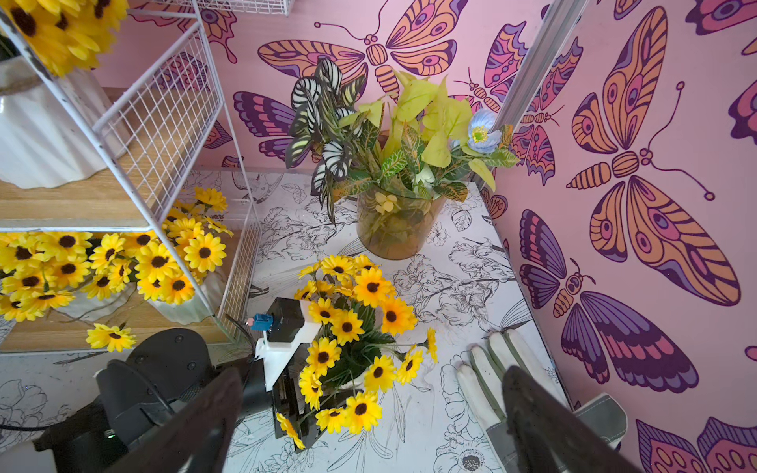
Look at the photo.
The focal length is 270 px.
Prompt: how far is the hand from the rack located at (75, 207) at the finger tips
Reply in plain English.
Response: The gap from the gripper tips to the rack located at (75, 207) is around 25.3 cm.

